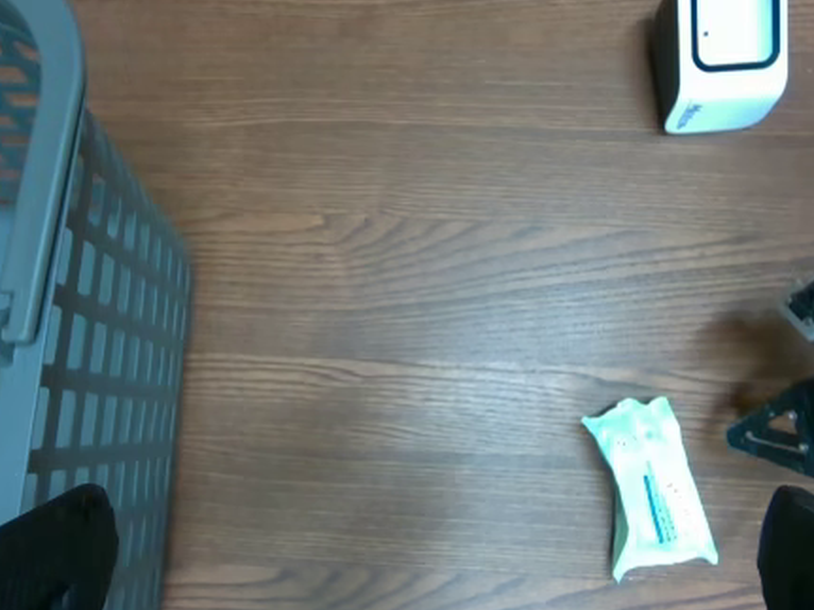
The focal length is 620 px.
| the pale teal packet ahead of fingertips along the gripper's pointing direction | 27cm |
| hand lateral shift for the grey basket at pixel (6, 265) | 15cm left |
| L/R offset from the fingertips to the pale teal packet | 17cm right |
| tool-frame up/down offset to the pale teal packet | 28cm down |
